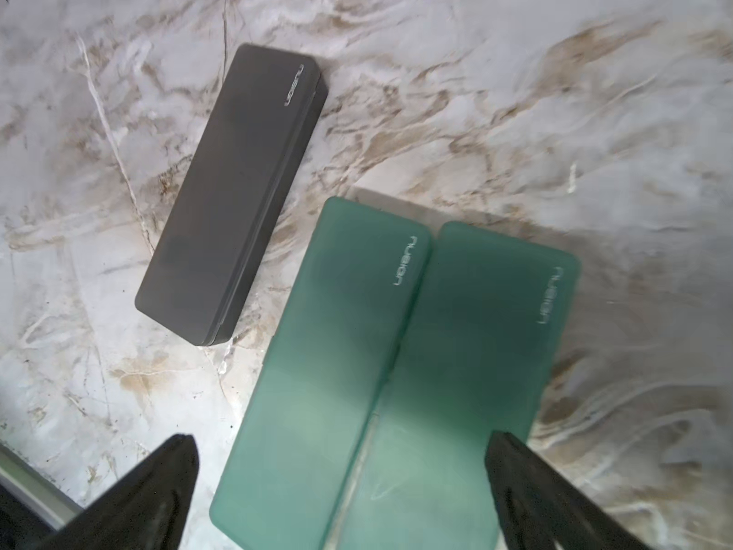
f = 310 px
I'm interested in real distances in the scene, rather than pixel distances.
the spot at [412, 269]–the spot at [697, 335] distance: 14.1 centimetres
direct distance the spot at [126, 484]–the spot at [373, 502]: 12.5 centimetres
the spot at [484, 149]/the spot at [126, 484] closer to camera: The spot at [126, 484]
